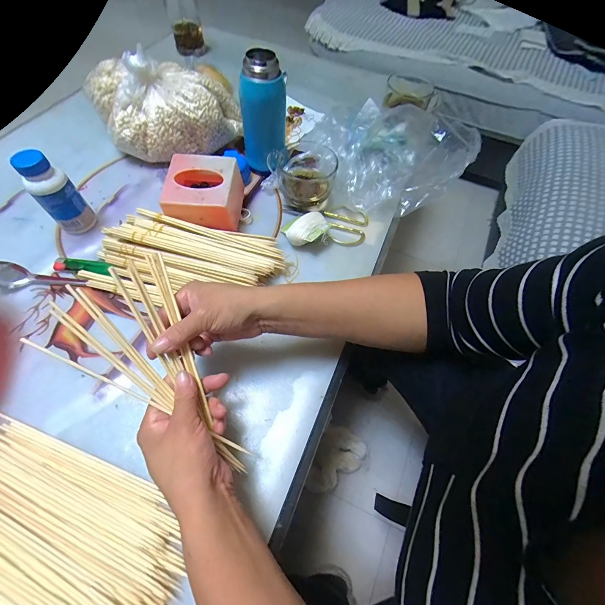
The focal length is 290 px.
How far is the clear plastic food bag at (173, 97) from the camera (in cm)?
58.1
